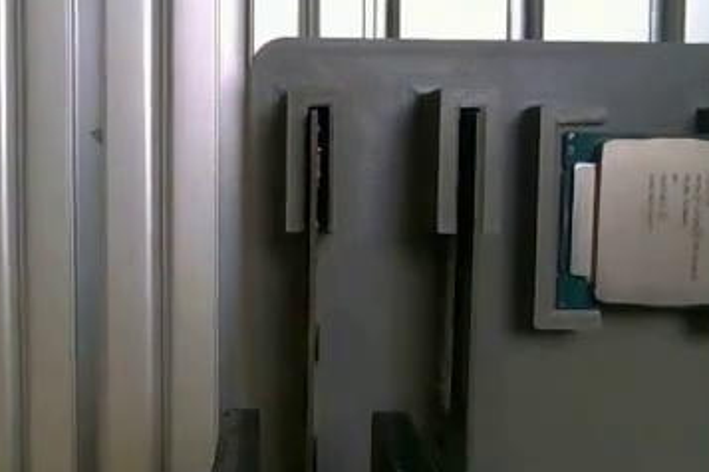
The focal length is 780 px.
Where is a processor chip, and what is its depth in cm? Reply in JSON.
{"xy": [672, 221], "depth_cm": 19.5}
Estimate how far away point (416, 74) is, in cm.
20.7
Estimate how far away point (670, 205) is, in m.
0.19
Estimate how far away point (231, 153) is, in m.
0.22
